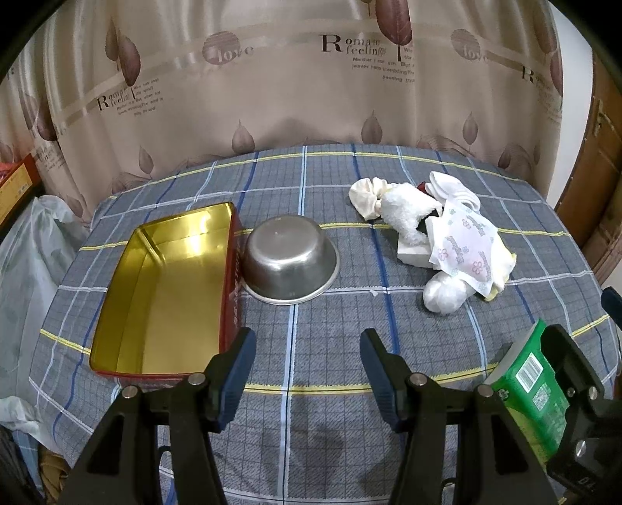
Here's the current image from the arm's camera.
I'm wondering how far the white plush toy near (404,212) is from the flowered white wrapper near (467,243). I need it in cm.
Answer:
8.1
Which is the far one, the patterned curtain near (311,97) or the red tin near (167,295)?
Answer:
patterned curtain
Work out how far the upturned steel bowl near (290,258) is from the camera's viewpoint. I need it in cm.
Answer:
25.1
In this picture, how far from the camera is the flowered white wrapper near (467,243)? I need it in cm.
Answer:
22.0
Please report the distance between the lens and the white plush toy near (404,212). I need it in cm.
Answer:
25.4
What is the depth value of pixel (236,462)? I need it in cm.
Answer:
15.4
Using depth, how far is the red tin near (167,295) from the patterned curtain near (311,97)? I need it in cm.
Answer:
44.8
